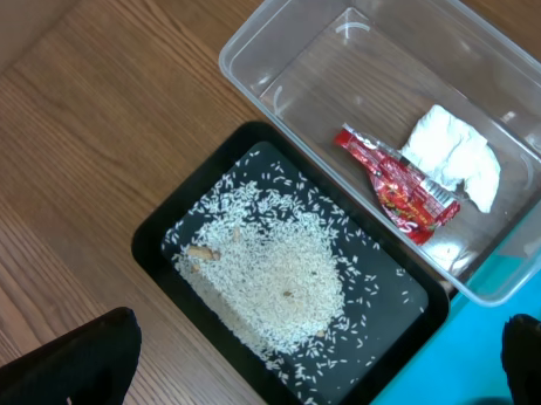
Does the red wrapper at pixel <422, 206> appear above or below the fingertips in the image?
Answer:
above
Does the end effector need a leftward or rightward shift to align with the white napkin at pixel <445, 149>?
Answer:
right
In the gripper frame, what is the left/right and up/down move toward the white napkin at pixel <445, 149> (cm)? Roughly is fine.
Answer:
12 cm to the right, 5 cm down
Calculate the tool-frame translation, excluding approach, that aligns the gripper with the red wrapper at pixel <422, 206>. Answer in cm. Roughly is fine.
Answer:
9 cm to the right, 10 cm down
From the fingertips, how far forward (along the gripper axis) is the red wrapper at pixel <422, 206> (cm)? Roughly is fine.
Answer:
25 cm
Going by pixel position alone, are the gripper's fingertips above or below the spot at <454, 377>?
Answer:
above
